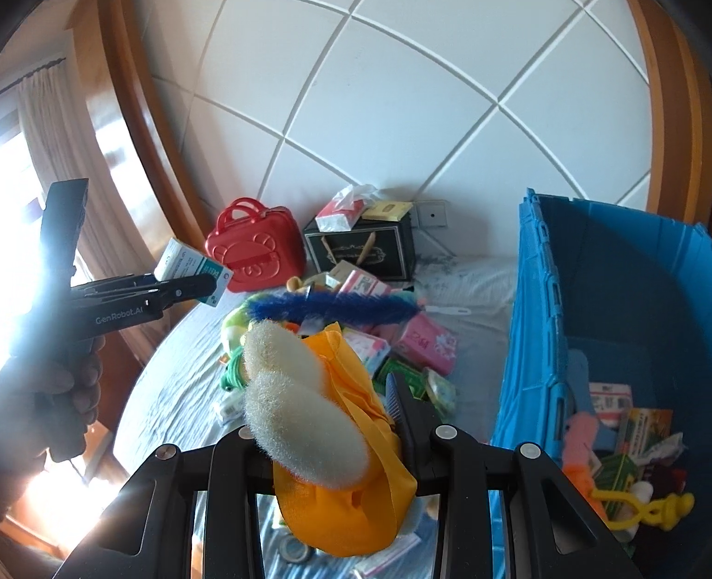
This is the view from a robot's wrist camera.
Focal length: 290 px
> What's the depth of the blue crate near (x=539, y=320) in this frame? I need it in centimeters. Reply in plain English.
Its depth is about 20.8cm.
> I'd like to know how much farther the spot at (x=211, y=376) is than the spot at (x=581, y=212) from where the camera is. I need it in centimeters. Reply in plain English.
Roughly 30.2cm.
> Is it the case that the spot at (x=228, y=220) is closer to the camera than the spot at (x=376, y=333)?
Nope.
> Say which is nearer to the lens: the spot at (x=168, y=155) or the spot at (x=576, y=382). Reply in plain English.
Going with the spot at (x=576, y=382).
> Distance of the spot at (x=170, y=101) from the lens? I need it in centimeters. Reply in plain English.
The depth is 73.4cm.
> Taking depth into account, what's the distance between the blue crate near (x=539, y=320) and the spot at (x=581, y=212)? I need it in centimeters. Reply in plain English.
Somewhere around 31.5cm.
